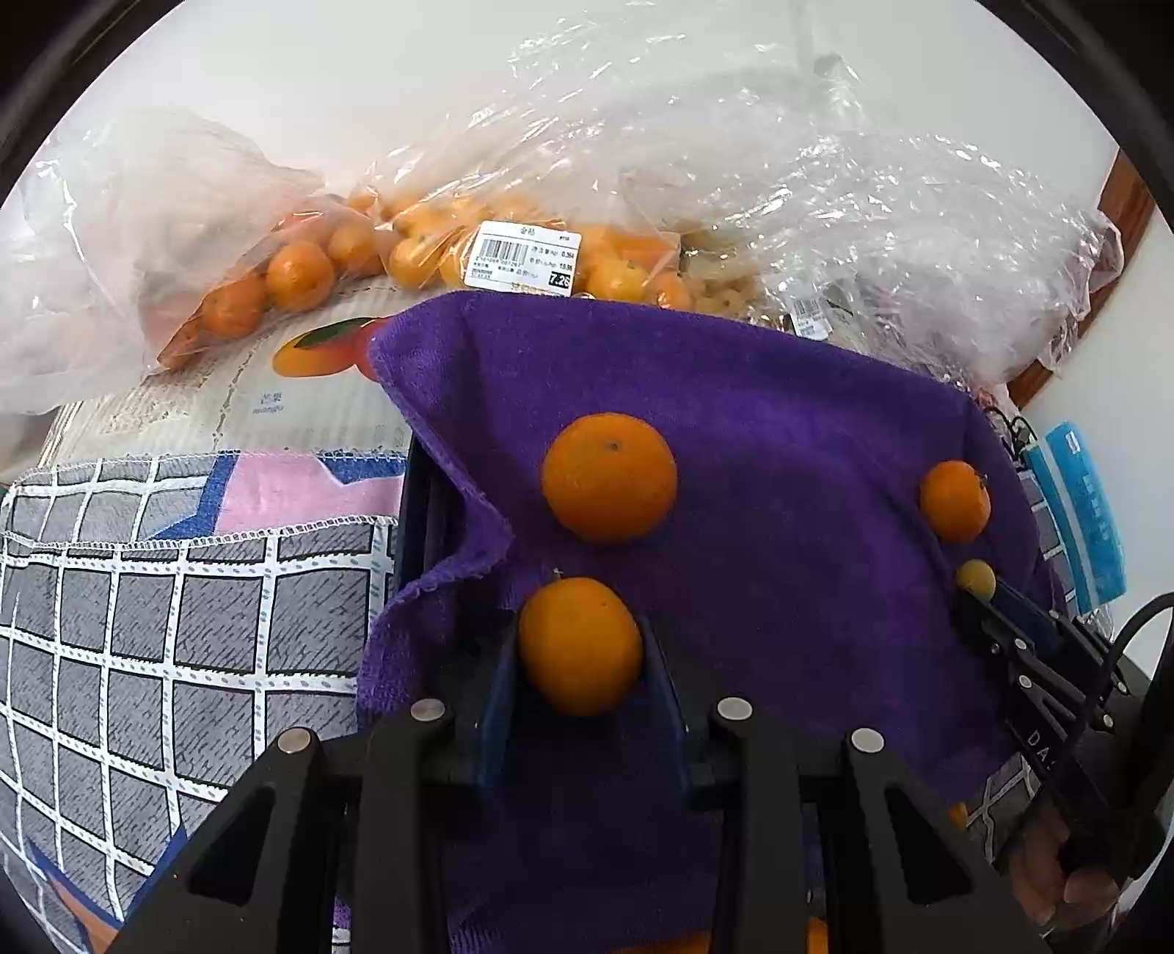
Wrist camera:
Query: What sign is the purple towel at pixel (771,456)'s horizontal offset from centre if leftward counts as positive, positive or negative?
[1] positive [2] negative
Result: 2
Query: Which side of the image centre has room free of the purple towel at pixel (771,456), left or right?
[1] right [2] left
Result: 2
